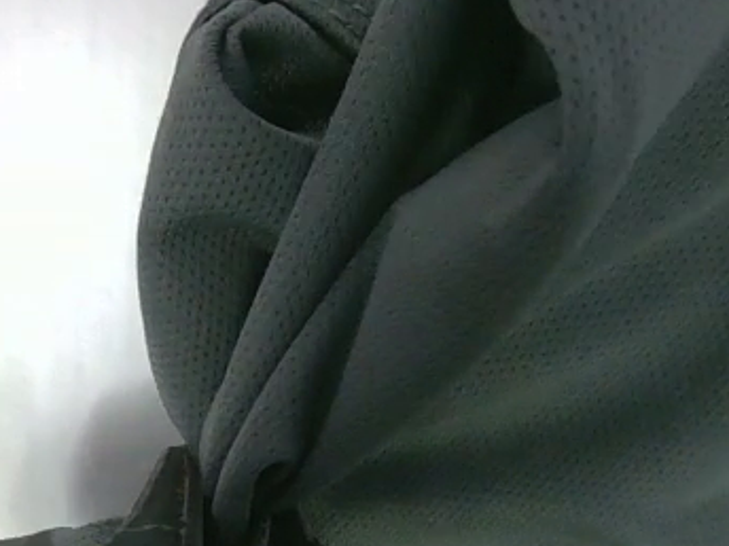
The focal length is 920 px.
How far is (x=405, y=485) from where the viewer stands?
0.152 m

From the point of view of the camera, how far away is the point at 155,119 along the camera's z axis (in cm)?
17.2

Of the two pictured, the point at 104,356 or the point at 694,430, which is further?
the point at 104,356

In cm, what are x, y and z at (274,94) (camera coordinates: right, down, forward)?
(-1.3, -2.5, 13.2)

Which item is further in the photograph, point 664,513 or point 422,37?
point 664,513

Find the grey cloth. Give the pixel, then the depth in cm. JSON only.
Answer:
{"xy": [666, 320], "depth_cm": 15.2}

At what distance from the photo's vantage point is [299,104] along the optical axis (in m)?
0.133

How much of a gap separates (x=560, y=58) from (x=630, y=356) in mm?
59

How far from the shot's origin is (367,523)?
5.99 inches

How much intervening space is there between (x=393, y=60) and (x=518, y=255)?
28 millimetres

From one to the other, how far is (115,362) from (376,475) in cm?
6.9

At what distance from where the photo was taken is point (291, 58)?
0.429 feet

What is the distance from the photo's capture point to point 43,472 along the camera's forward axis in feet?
0.663

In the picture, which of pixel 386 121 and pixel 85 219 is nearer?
pixel 386 121

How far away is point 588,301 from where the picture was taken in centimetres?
14.8

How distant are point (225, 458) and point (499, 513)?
0.064m

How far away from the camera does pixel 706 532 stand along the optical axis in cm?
16.7

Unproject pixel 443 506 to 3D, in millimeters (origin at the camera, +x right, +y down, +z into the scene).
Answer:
(13, 40, 155)
